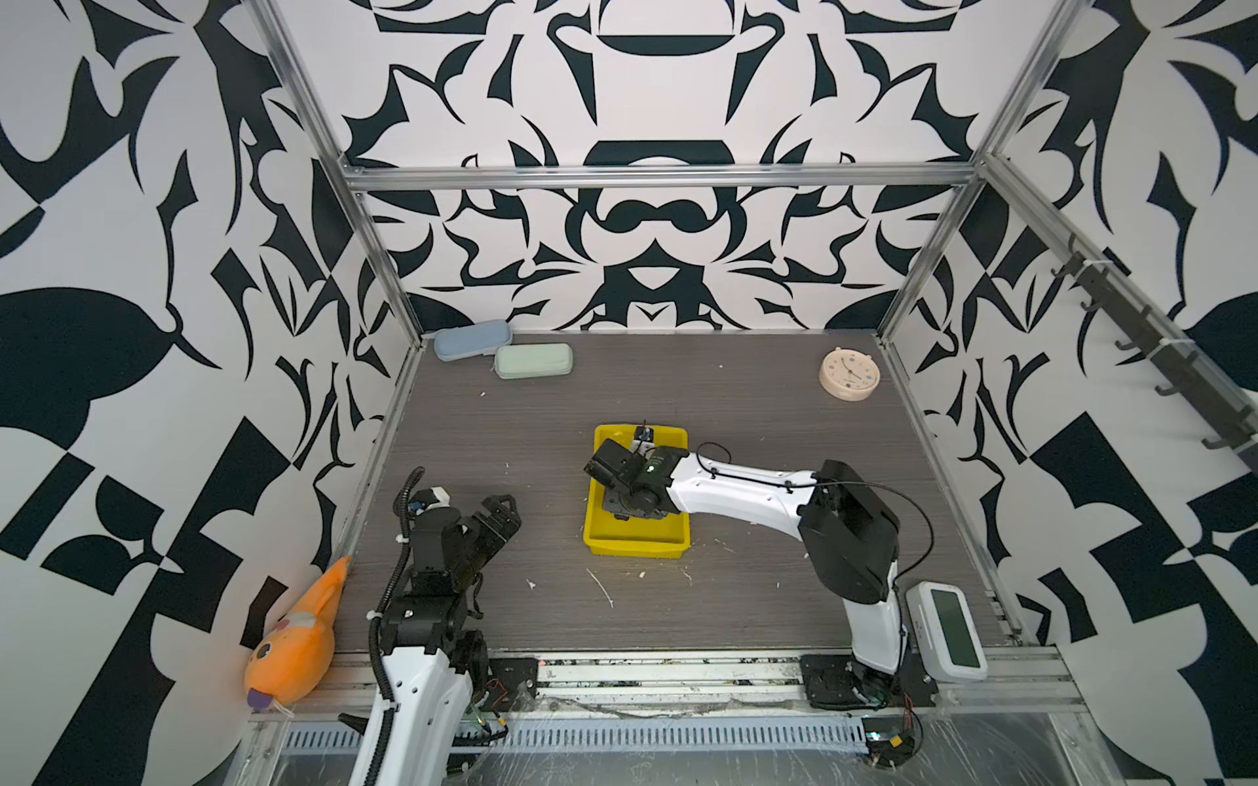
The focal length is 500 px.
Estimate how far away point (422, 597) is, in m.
0.590
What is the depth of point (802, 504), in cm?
51.2
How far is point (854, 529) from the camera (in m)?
0.529
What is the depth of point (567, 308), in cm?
122.5
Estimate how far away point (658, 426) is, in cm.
97.7
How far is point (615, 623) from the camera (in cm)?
82.0
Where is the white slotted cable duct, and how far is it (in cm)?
(782, 737), 71.4 cm
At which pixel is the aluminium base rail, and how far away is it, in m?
(570, 684), 0.765 m
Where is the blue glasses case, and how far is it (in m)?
(462, 341), 1.190 m
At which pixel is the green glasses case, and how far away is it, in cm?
(520, 360), 114.3 cm
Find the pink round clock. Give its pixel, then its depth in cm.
(846, 374), 112.1 cm
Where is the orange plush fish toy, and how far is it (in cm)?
(285, 665), 69.6 cm
